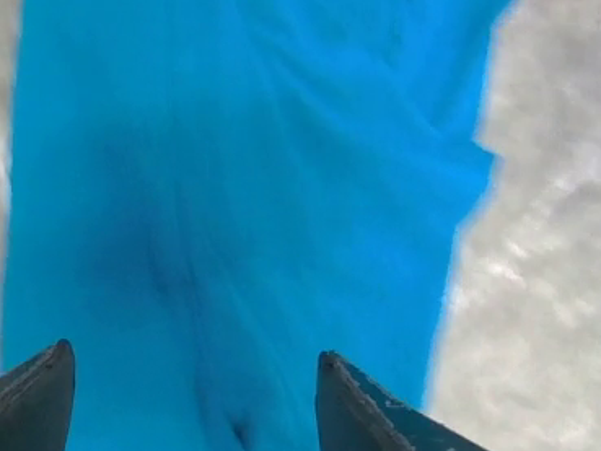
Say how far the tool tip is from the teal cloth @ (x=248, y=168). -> 140 mm.
